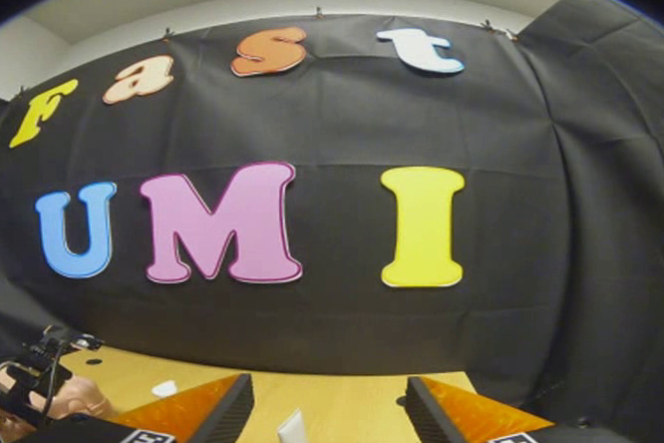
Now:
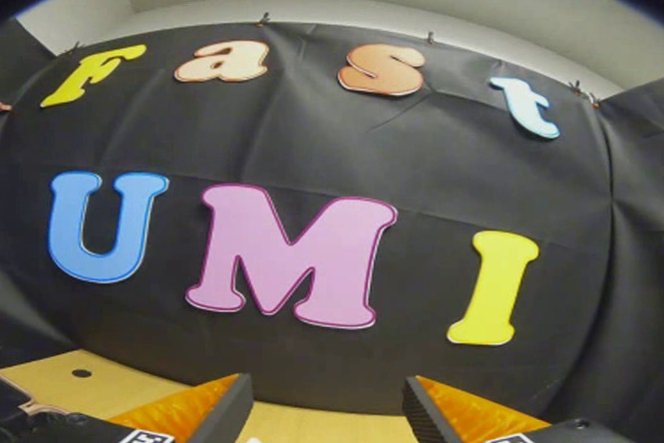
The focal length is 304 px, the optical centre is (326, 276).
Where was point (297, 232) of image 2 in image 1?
[215, 203]
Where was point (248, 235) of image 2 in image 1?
[179, 214]
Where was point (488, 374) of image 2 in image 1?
[454, 320]
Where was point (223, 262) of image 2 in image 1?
[166, 240]
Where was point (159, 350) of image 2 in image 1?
[137, 328]
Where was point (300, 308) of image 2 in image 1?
[234, 269]
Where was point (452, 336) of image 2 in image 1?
[388, 280]
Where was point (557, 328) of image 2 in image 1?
[525, 261]
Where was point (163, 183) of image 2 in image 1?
[112, 187]
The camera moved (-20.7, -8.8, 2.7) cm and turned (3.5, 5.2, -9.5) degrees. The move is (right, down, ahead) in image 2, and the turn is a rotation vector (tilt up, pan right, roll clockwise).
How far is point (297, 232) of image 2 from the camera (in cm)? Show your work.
Match in image 1: (215, 203)
Lens distortion: too large to triangulate
Depth by eye: about 55.9 cm
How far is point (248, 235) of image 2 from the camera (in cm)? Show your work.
Match in image 1: (179, 214)
Lens distortion: too large to triangulate
Depth by eye: about 55.5 cm
